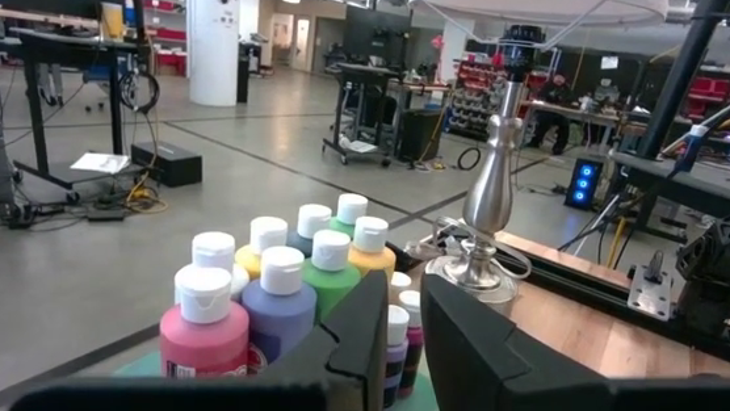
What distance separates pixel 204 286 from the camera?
0.232 m

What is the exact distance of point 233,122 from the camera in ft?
16.674

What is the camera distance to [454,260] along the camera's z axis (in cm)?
57.7

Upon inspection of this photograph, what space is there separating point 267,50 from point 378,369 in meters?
6.955

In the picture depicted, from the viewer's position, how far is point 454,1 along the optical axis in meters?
0.426

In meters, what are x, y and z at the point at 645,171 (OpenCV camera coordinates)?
(0.648, -0.079, 0.977)

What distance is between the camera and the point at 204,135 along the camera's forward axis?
14.424 feet

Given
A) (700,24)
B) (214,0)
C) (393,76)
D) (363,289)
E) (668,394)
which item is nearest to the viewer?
(668,394)

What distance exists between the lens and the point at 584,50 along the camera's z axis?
5.258 meters

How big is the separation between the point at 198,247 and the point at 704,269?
0.578 m

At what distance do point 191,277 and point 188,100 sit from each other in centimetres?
614.7

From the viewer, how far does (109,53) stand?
2.570 m

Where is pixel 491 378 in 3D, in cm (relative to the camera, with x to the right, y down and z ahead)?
(1.9, 2.5, 6.1)

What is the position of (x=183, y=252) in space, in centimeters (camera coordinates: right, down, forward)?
(-94.8, 24.7, 220.4)

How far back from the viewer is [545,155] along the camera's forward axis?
224.18 inches

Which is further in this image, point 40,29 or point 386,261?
point 40,29

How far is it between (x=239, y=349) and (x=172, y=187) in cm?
307.5

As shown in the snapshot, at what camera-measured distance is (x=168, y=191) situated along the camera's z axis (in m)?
2.962

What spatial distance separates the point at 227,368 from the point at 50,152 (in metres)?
3.640

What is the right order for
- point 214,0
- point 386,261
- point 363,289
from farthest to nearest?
point 214,0
point 386,261
point 363,289

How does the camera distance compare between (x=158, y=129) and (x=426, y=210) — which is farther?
(x=158, y=129)

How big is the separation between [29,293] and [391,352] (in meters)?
1.985

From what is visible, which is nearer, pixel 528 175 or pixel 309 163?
pixel 309 163
